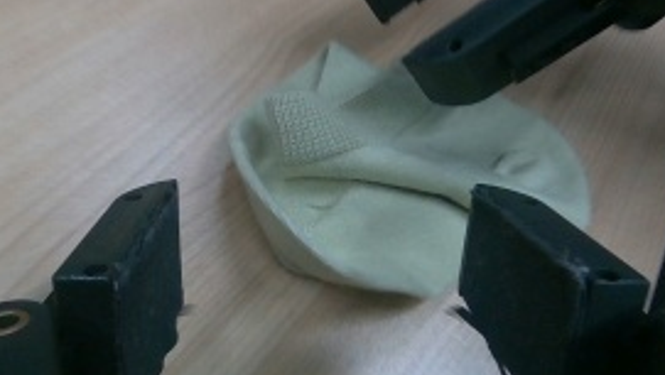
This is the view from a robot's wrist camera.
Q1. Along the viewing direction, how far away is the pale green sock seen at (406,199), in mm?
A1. 145 mm

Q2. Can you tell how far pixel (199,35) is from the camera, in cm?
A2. 17.0 cm

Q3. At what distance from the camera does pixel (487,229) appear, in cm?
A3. 9.4 cm

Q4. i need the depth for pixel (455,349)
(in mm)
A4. 139 mm

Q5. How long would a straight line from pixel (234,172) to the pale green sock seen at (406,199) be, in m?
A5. 0.047 m

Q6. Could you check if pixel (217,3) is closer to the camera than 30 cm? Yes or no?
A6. yes

